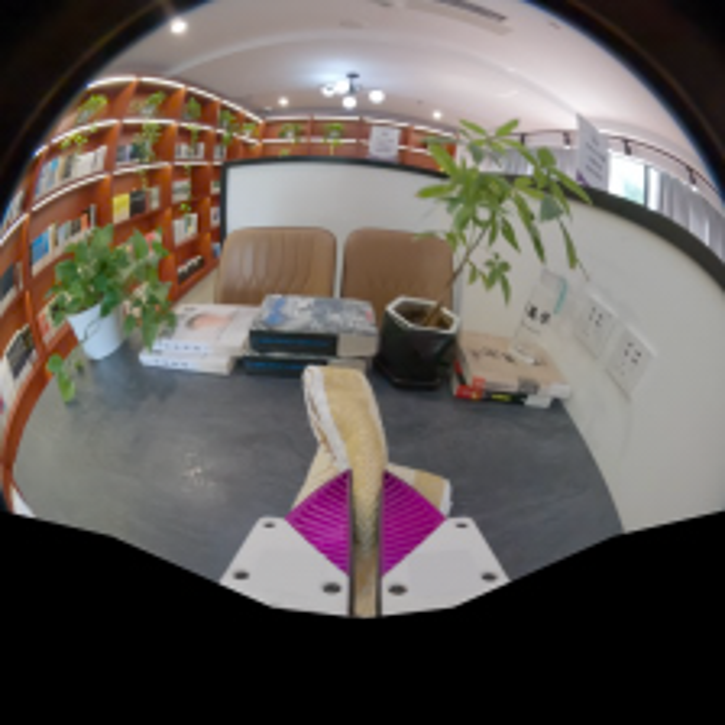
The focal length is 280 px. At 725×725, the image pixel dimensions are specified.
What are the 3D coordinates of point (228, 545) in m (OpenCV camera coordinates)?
(-0.145, 0.197, 0.229)

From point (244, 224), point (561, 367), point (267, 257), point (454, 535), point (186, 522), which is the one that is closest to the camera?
point (454, 535)

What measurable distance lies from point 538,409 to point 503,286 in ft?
0.89

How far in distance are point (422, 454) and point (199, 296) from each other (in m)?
2.84

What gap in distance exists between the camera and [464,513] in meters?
0.29

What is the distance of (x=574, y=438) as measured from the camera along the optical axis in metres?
0.40

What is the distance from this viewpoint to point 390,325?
1.445 feet

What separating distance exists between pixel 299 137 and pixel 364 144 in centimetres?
104.1

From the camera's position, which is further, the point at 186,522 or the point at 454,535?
the point at 186,522

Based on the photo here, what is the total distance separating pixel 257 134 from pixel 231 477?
485.5cm

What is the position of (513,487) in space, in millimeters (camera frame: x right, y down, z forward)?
(207, 173, 323)

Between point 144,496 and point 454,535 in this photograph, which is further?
point 144,496

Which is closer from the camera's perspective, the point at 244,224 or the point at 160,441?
the point at 160,441

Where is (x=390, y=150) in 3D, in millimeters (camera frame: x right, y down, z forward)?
(139, -1094, 1160)

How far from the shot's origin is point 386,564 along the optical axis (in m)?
0.08

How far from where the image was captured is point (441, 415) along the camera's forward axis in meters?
0.43

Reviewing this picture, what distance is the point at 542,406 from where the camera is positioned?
0.46m

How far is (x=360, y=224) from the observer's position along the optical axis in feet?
4.38

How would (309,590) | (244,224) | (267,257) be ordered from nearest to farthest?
1. (309,590)
2. (267,257)
3. (244,224)

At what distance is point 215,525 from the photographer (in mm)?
243

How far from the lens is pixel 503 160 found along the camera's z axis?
295.8 cm

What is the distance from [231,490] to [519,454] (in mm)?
407

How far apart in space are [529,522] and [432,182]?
1485mm
